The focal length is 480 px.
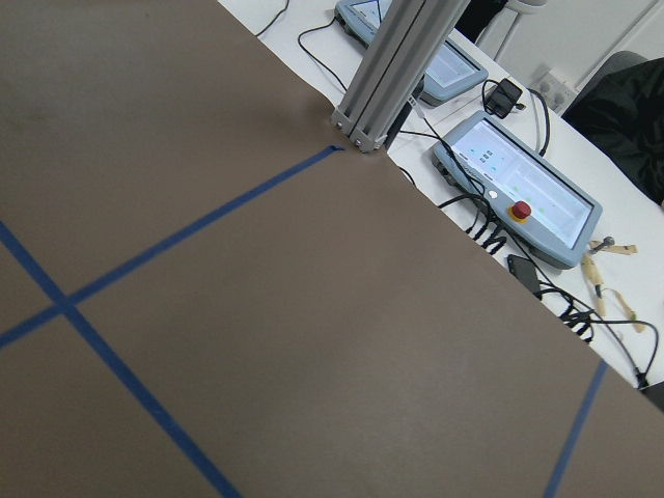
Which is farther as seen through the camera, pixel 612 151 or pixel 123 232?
pixel 612 151

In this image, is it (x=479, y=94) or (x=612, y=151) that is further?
(x=612, y=151)

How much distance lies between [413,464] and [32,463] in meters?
0.28

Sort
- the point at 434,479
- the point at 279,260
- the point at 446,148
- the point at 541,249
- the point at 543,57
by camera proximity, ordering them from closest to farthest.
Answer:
the point at 434,479, the point at 279,260, the point at 541,249, the point at 446,148, the point at 543,57

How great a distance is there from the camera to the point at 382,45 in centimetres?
50.9

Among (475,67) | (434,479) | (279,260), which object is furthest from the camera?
(475,67)

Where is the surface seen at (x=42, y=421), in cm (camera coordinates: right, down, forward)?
(-19.4, 11.6, 31.9)

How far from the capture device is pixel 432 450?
414 mm

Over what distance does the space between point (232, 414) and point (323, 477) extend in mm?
84

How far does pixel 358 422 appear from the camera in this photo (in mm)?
402

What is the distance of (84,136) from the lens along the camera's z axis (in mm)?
457

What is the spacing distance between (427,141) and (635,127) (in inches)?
24.55

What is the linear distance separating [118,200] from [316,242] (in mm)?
190

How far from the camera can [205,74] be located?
0.57 m

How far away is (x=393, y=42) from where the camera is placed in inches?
19.72

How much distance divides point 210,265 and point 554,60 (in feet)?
7.29

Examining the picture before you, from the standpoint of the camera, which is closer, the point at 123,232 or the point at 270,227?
the point at 123,232

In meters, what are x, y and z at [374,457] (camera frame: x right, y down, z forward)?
(0.033, 0.171, 0.392)

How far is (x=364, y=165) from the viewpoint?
0.59m

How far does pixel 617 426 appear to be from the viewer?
20.05 inches

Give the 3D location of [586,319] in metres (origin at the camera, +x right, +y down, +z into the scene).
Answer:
(0.336, 0.095, 0.635)

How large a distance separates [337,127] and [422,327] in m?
0.27

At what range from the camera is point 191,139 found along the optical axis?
506 mm
